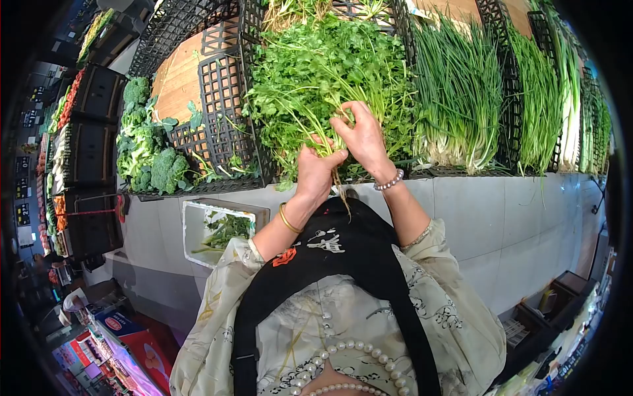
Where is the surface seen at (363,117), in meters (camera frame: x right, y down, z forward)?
(0.082, -0.131, 0.294)

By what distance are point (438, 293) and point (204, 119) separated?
657 mm

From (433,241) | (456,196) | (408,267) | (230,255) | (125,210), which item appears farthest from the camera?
(125,210)

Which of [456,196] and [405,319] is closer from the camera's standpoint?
[405,319]

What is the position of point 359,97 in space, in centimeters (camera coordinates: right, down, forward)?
(9.5, -20.4, 35.9)

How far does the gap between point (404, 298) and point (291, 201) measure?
0.743 ft

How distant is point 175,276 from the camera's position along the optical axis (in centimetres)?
160.3

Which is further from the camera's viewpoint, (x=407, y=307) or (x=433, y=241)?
(x=433, y=241)

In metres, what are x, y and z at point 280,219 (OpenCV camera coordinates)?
(-0.055, 0.033, 0.346)

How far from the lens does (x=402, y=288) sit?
200 mm

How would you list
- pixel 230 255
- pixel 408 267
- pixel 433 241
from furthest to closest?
1. pixel 230 255
2. pixel 433 241
3. pixel 408 267

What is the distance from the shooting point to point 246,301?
0.752 feet

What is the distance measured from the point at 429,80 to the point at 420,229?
355 millimetres

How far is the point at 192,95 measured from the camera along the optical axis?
47.7cm

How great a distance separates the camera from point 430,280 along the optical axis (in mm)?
193

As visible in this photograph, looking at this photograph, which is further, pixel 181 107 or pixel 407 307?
pixel 181 107

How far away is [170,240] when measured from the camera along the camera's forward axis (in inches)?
61.33

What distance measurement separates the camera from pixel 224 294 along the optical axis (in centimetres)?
23.0

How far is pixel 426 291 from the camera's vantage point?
0.591 ft

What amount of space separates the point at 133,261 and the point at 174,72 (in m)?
2.196

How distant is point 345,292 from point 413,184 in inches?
51.96

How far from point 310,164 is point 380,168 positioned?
0.376 feet

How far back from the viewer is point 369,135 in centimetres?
29.7
